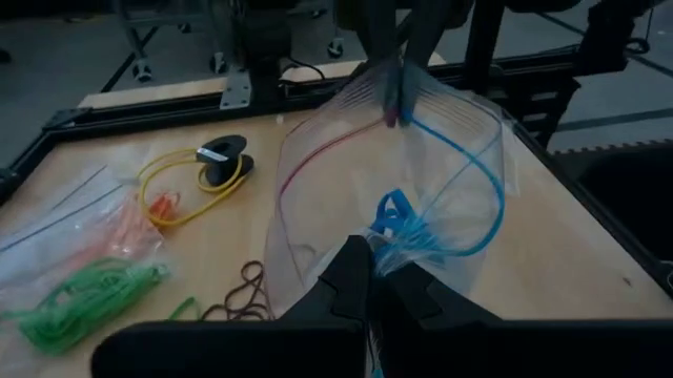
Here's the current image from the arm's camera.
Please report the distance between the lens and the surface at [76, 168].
The depth is 506 millimetres.

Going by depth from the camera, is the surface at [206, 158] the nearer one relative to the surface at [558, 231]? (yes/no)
No.

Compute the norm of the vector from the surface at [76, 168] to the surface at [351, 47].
Around 2406 millimetres.

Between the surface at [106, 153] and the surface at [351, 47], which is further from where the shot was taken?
The surface at [351, 47].

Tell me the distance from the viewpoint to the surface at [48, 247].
333 millimetres from the camera.

